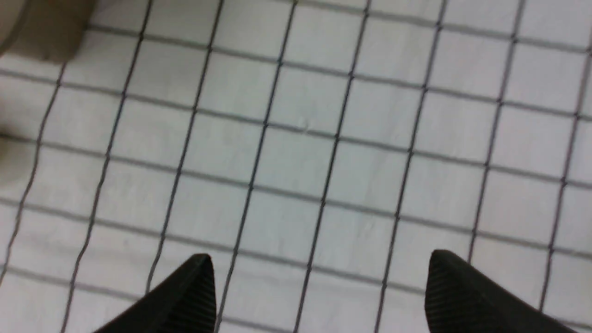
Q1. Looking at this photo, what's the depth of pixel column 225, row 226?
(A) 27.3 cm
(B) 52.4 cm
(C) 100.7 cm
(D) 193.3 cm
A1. A

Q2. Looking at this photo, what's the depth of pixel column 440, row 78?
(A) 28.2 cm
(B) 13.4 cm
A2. A

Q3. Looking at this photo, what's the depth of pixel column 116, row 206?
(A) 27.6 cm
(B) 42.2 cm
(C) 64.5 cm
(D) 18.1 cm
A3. A

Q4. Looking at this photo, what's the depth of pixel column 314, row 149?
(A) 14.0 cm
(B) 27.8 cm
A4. B

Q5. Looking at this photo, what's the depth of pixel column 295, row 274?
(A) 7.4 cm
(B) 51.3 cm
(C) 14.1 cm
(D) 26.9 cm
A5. D

